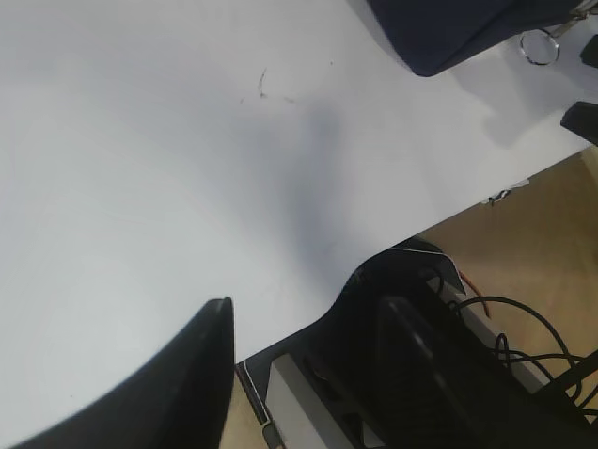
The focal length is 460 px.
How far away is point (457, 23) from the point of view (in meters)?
0.305

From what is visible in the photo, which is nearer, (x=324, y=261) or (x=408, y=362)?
(x=408, y=362)

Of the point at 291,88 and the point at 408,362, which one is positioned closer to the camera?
the point at 408,362

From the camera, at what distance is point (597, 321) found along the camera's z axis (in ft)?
4.690

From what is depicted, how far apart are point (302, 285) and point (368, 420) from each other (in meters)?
0.427

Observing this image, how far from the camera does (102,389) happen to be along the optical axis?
35.7 cm

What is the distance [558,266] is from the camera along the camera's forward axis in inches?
54.66

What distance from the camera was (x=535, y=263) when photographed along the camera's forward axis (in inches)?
54.01

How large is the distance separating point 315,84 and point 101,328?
0.248 meters

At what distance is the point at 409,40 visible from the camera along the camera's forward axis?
1.150ft

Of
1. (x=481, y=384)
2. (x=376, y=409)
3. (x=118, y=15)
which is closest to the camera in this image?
(x=481, y=384)

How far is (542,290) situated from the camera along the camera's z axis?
4.541 feet

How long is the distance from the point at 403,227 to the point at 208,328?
0.306 meters

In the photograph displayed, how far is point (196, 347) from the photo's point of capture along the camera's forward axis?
0.298ft

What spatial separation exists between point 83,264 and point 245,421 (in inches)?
38.48

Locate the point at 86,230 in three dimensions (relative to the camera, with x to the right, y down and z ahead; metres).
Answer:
(-0.157, 0.004, 0.342)

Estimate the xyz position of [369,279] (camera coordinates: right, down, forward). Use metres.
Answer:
(0.162, 0.126, 1.077)

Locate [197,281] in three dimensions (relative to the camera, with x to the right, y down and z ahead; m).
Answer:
(-0.078, 0.044, 0.360)

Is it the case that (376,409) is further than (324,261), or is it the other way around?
(376,409)

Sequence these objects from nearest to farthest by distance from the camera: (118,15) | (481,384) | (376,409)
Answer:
(481,384), (118,15), (376,409)

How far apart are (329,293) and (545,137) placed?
0.745 feet

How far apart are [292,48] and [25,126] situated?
202mm

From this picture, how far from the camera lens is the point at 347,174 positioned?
0.371 meters
